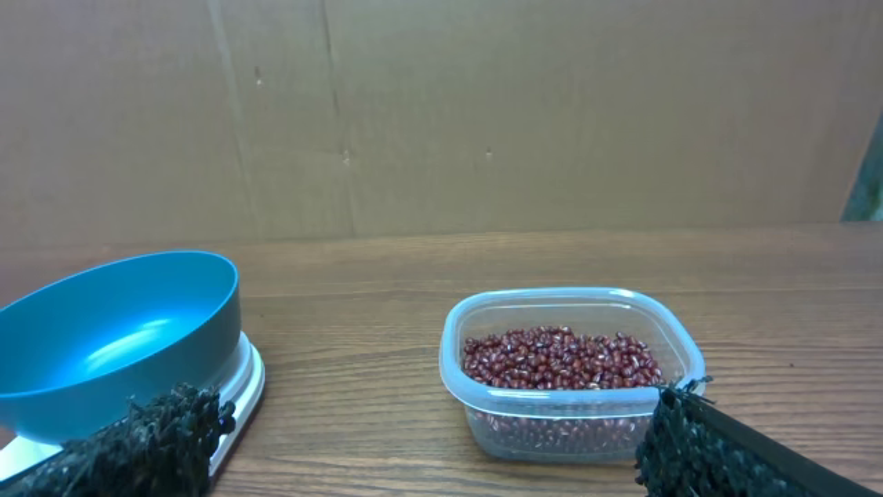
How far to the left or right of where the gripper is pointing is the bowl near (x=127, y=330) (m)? Maybe 0.260 m left.
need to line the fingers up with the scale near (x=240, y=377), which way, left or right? For the scale near (x=240, y=377), it's left.
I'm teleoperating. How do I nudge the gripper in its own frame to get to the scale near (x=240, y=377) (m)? Move the gripper 0.149 m left, 0.157 m down and 0.191 m forward.
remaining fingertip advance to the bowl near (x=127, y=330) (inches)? Roughly 9.2 in.
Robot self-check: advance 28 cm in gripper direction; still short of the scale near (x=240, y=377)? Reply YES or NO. NO
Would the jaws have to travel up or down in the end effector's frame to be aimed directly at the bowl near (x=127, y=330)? In the gripper frame, pointing straight at the bowl near (x=127, y=330) requires the gripper to move down.
